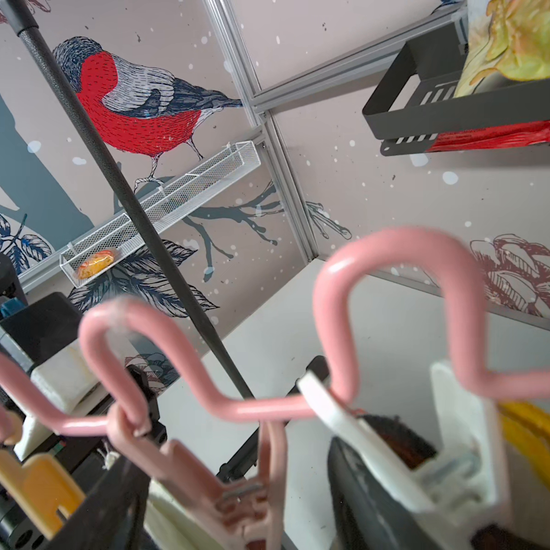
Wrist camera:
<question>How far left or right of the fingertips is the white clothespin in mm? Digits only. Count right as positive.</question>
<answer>+56</answer>
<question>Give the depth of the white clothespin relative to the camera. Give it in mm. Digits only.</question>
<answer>72</answer>
